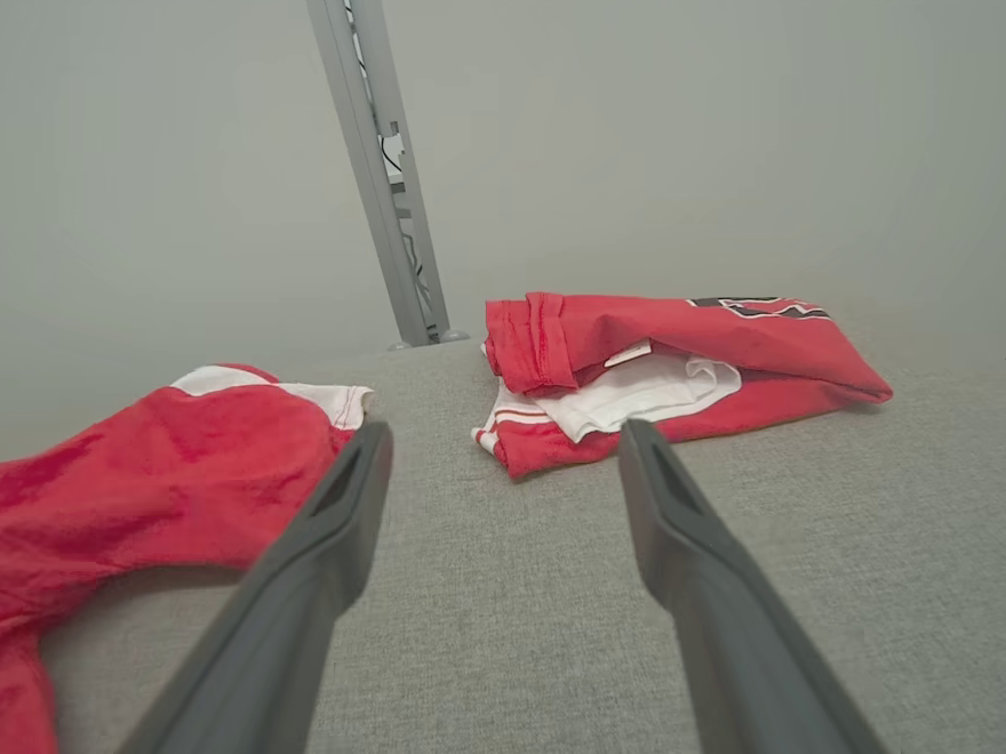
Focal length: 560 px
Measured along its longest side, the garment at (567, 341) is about 18.7 centimeters.
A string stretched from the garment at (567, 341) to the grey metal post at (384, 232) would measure 43.3 centimeters.
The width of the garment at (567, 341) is 7.7 centimeters.
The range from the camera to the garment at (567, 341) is 32.0 centimeters.
